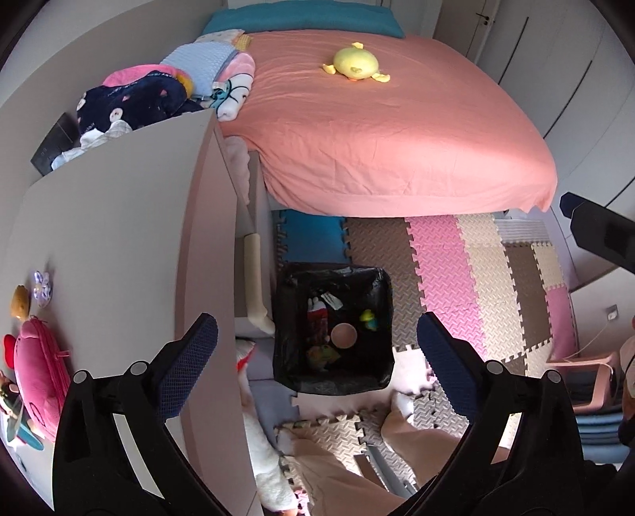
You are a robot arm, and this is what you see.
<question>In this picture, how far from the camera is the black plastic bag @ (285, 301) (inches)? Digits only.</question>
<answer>27.2</answer>
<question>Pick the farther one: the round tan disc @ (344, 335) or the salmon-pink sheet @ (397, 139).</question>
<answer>round tan disc</answer>
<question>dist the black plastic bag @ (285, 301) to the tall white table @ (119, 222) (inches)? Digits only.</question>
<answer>21.5</answer>
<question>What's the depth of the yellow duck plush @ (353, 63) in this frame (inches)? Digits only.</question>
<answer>28.1</answer>
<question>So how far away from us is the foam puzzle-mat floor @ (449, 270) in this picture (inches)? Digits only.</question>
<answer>38.3</answer>
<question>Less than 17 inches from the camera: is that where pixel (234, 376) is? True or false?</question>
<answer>True.</answer>
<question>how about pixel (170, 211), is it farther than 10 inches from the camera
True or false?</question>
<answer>False.</answer>
